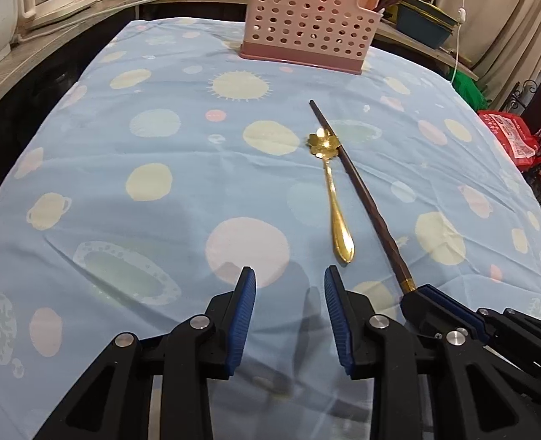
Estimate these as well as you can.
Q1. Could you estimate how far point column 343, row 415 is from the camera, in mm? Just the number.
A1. 104

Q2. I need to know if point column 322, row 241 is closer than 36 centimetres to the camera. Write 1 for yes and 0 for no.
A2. 1

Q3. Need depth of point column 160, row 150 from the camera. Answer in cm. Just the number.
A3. 18.6

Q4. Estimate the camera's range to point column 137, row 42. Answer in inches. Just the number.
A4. 12.4

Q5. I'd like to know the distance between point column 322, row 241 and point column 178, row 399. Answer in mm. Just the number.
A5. 129

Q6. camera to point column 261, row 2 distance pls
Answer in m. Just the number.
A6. 0.240

